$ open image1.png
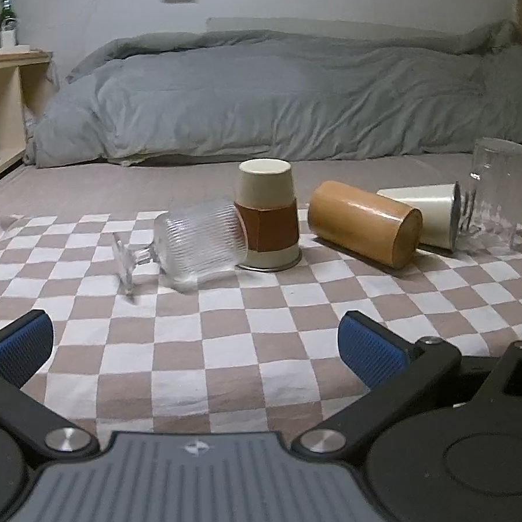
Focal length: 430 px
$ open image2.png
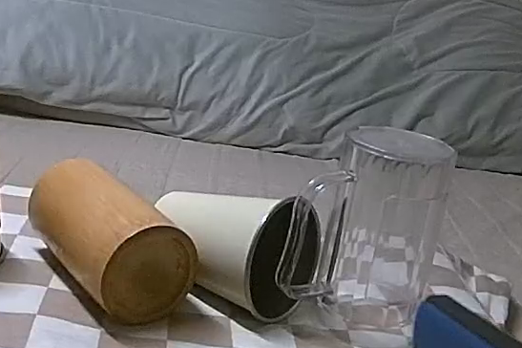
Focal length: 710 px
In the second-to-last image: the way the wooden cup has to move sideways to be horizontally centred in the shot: left.
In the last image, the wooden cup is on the left.
